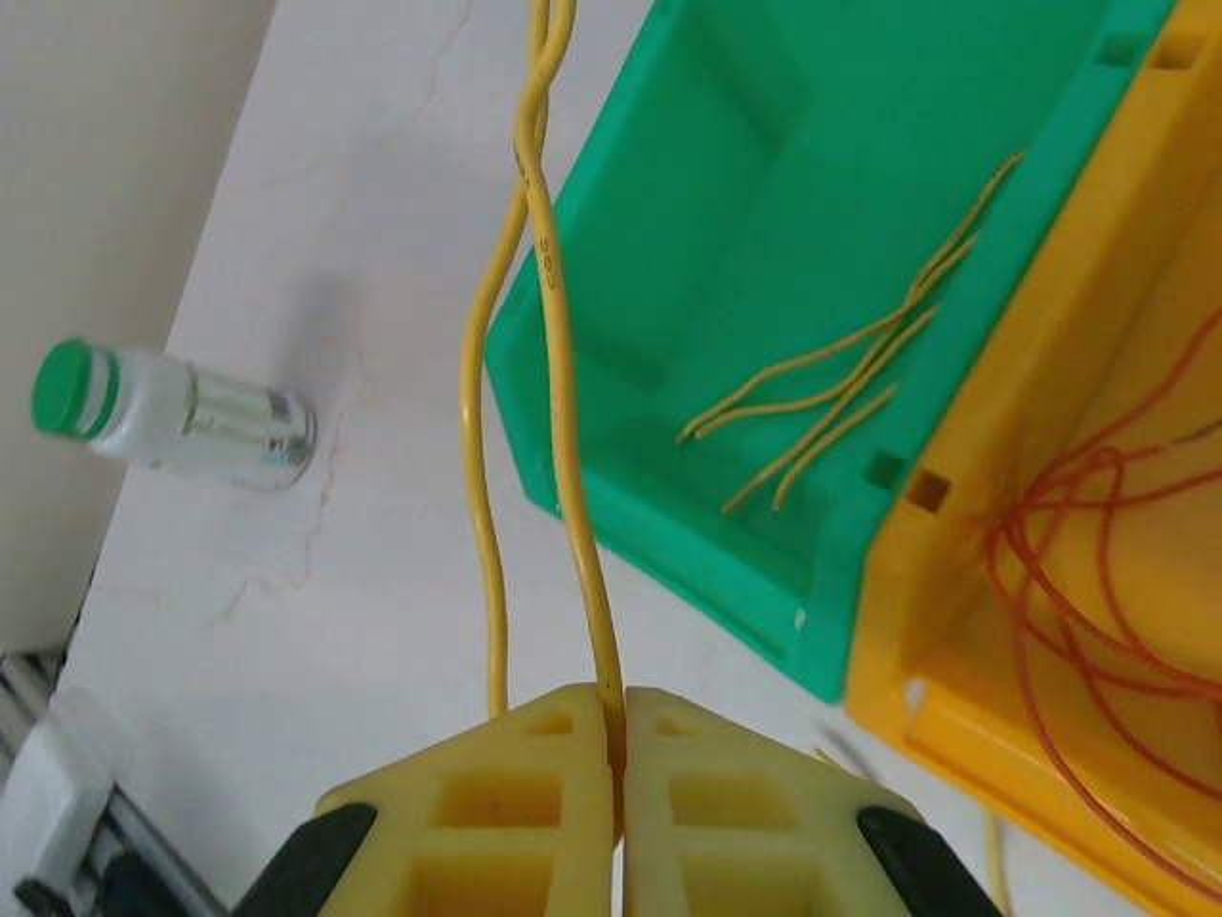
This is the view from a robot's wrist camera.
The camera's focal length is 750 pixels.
**For the white bottle at 142,409, is its width over 81 millimeters?**
no

**For my depth test, please say which of the yellow bin at 1121,285 and the white bottle at 142,409 is the farther object.**
Of the two, the yellow bin at 1121,285 and the white bottle at 142,409, the farther is the white bottle.

